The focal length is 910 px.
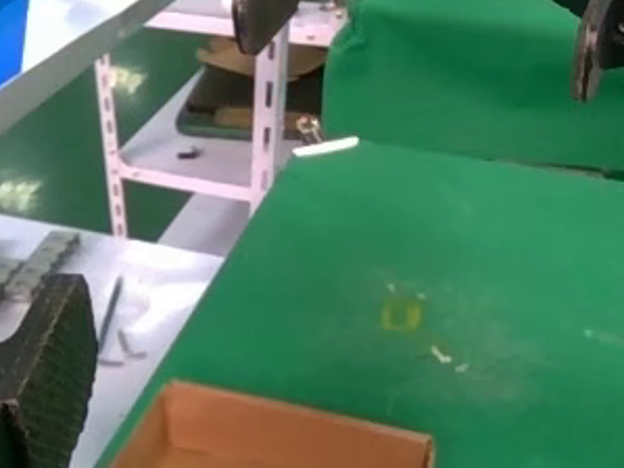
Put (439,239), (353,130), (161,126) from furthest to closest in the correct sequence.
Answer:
1. (161,126)
2. (353,130)
3. (439,239)

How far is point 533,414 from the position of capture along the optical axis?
2.139 feet

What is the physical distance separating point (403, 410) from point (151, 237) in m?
1.508

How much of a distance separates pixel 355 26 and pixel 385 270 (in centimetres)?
72.1

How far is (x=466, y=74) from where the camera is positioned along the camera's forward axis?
4.631ft

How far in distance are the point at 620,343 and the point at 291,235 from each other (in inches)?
11.76

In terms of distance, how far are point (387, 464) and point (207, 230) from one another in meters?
1.500

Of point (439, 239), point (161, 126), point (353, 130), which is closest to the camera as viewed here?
point (439, 239)

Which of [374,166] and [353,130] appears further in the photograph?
[353,130]

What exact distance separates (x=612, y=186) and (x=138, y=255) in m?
0.511

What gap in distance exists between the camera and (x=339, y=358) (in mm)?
697

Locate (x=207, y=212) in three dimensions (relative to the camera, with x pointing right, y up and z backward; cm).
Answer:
(-24.1, 5.0, -210.7)

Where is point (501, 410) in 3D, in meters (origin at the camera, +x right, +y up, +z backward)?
(0.137, -0.127, -0.654)

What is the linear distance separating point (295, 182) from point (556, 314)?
0.293 m

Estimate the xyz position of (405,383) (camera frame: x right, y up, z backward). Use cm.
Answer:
(7.0, -11.1, -67.6)

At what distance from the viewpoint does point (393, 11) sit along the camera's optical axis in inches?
54.70

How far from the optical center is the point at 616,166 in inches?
56.28

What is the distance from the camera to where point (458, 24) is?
4.516 feet

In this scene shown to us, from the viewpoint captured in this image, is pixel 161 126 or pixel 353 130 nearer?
pixel 353 130

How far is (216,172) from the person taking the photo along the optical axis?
181.8 centimetres

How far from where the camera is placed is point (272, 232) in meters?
0.833

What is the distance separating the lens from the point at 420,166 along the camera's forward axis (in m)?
0.943
